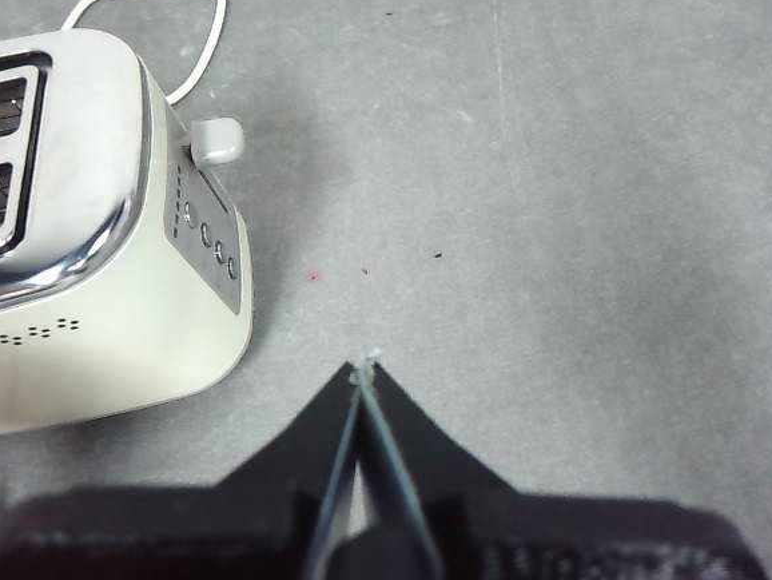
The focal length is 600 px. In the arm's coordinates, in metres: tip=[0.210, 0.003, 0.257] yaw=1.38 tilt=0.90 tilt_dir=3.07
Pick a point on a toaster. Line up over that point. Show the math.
Toaster: at (95, 274)
Spot straight below the gripper: (431, 516)
Offset right in the picture ≈ -0.125 m
Offset up in the picture ≈ 0.073 m
Picture right, in the arm's axes = (cos(yaw), sin(yaw)) = (cos(1.38), sin(1.38)) = (0.190, 0.982)
Picture up, in the arm's axes = (-sin(yaw), cos(yaw)) = (-0.982, 0.190)
Move = offset right · picture right + offset up · picture up = -0.125 · (0.190, 0.982) + 0.073 · (-0.982, 0.190) = (-0.095, -0.109) m
New position = tip + move = (0.210, 0.003) + (-0.095, -0.109) = (0.115, -0.106) m
Length of the move = √((-0.095)² + (-0.109)²) = 0.145 m
Lined up before the move (within 0.02 m)? 0.145 ≥ 0.02, so no
